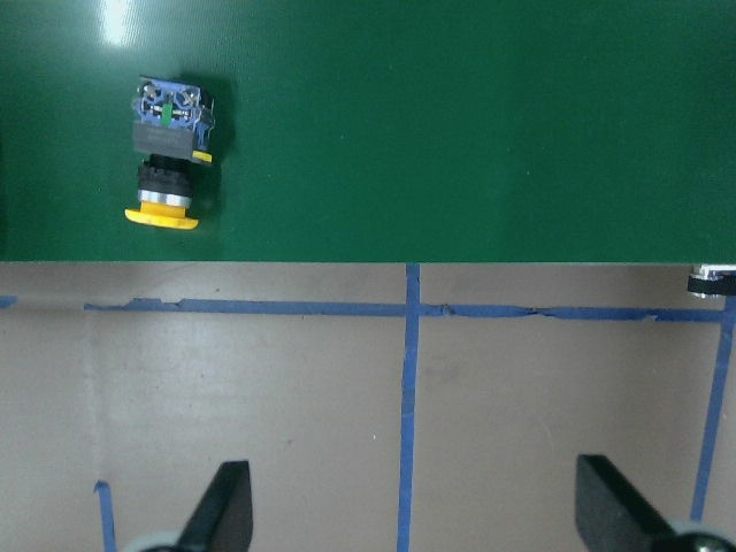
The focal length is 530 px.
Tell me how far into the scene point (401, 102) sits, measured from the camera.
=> around 30.4 cm
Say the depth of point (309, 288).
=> around 40.0 cm
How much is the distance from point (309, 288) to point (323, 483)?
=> around 16.2 cm
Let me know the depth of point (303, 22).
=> around 29.7 cm
